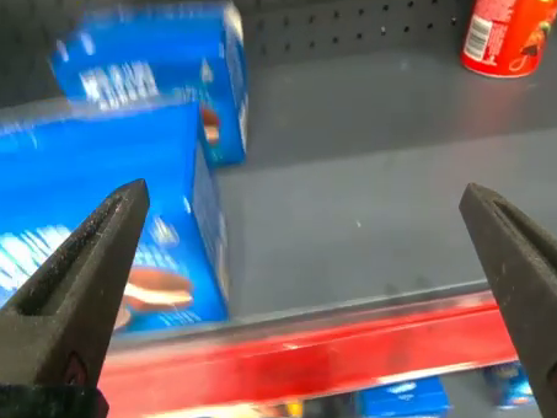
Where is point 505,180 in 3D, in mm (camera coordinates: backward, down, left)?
(-256, -18, -145)

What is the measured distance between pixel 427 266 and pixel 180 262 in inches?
5.26

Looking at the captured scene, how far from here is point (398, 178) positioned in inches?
10.49

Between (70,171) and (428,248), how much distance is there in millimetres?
186

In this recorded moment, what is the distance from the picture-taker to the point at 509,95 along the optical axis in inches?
12.60

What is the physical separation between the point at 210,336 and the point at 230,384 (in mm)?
32

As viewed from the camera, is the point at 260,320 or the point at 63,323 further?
the point at 260,320

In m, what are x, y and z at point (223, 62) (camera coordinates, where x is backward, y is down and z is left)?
(-0.244, -0.089, 0.033)

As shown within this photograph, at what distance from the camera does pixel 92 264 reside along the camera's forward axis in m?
0.09

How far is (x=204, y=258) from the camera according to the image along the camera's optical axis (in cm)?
17.1

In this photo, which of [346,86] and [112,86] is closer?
[112,86]

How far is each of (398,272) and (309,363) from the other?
69 mm

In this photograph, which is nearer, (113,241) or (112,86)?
(113,241)

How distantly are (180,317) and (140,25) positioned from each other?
0.20m

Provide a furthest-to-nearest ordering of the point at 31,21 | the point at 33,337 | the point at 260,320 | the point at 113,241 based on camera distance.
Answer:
the point at 31,21 > the point at 260,320 > the point at 113,241 > the point at 33,337

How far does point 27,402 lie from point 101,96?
23.6 cm

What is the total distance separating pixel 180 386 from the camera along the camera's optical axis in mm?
211

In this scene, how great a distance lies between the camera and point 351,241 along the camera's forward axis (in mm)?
236

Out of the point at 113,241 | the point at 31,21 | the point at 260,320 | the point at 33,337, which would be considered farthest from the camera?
the point at 31,21

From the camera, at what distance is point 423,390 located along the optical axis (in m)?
0.43

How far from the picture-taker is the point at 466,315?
7.93 inches

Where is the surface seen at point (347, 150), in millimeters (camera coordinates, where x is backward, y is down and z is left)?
(-291, -42, -50)

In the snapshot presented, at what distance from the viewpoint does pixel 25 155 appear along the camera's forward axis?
17.1 cm
